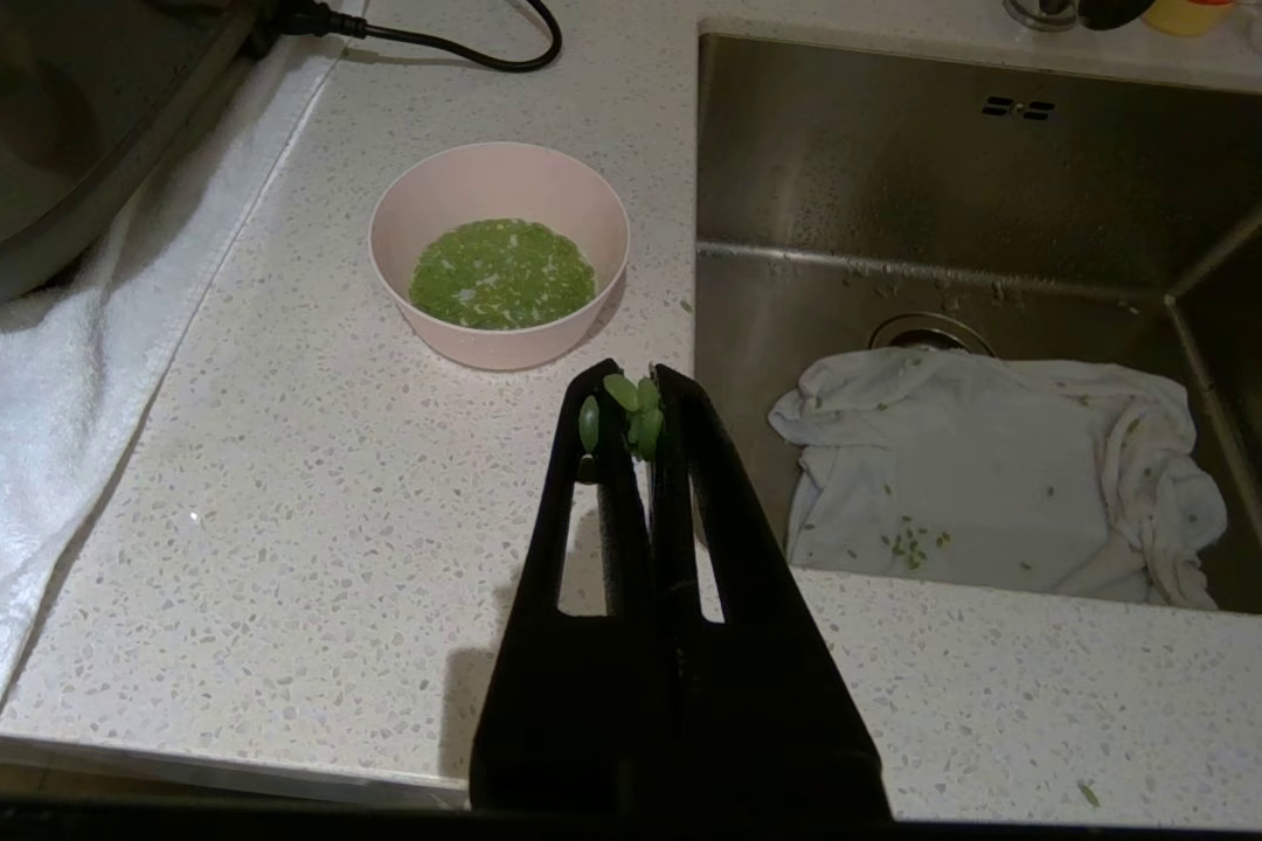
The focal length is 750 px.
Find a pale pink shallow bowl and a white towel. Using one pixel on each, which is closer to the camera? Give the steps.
Pale pink shallow bowl: at (486, 179), depth ≈ 38.9 cm
White towel: at (1000, 474), depth ≈ 58.8 cm
Compare the depths: 38.9 < 58.8
Answer: pale pink shallow bowl
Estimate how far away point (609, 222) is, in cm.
37.4
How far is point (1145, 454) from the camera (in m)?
0.60
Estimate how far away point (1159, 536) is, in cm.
58.5
